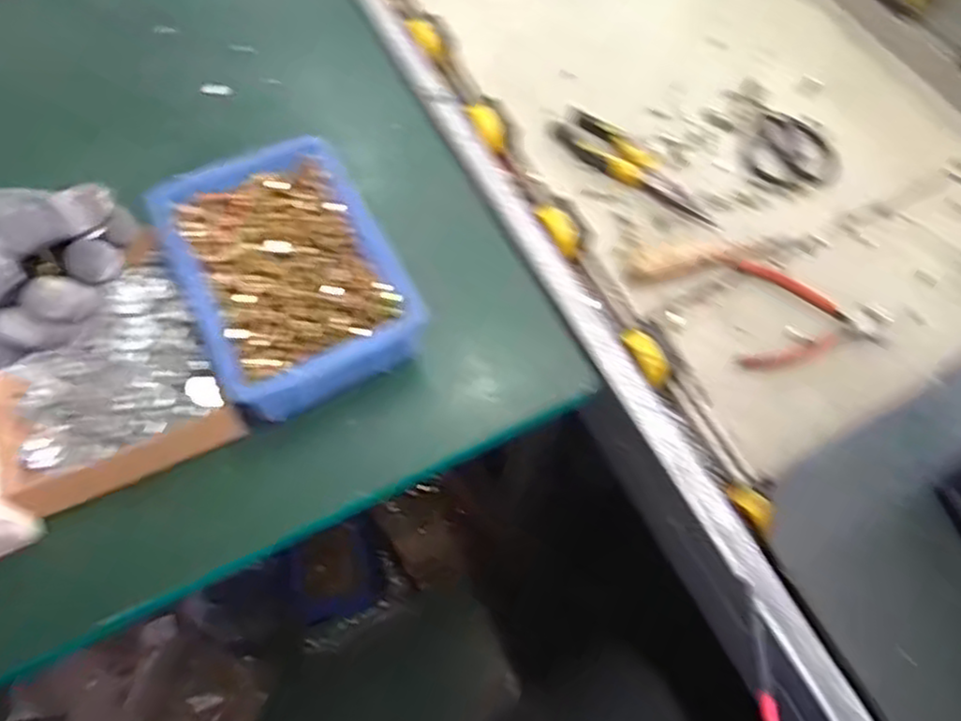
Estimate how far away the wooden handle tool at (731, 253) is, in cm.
69.2
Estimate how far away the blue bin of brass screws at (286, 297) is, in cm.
53.3
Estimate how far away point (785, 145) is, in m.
0.770
